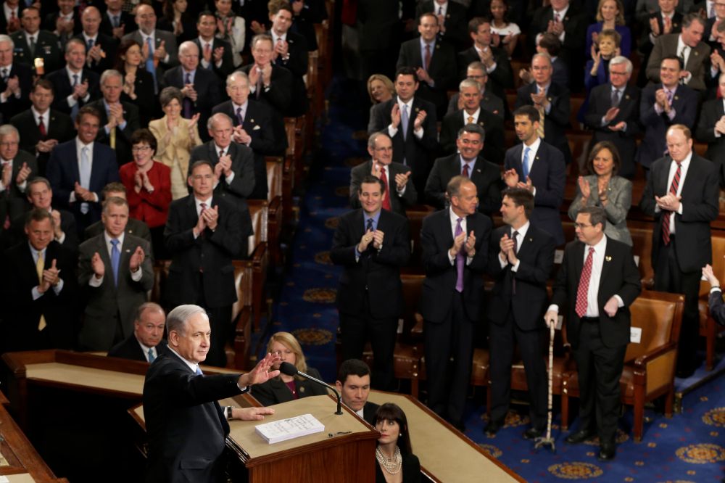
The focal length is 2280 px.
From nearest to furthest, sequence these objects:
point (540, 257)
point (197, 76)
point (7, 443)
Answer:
point (7, 443)
point (540, 257)
point (197, 76)

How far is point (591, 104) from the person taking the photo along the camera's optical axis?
47.8ft

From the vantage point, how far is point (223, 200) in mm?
11930

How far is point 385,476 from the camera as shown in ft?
27.8

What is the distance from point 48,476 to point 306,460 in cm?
111

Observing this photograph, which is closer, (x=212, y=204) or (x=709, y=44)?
(x=212, y=204)

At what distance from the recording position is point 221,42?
52.0 ft

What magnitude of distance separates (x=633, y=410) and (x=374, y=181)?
2049 millimetres

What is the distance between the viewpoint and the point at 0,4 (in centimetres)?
1728

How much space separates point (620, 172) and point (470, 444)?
529cm

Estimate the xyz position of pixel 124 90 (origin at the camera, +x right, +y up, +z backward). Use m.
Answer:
(-1.54, 0.98, -14.77)

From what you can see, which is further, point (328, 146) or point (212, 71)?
point (328, 146)

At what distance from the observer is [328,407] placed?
736 cm

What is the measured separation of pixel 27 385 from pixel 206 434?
8.17 ft

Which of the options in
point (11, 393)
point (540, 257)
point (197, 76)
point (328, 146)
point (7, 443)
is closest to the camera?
point (7, 443)

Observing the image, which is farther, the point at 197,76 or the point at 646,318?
the point at 197,76

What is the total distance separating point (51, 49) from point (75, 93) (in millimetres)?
1447

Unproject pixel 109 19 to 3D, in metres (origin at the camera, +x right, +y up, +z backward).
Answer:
(-1.90, 1.66, -17.06)

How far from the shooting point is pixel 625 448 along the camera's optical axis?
38.4 feet

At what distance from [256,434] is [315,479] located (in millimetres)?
273

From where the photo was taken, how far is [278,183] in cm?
1451

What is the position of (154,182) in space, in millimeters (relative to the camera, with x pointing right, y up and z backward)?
(-1174, 333, -12836)

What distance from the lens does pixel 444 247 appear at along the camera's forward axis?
1192cm
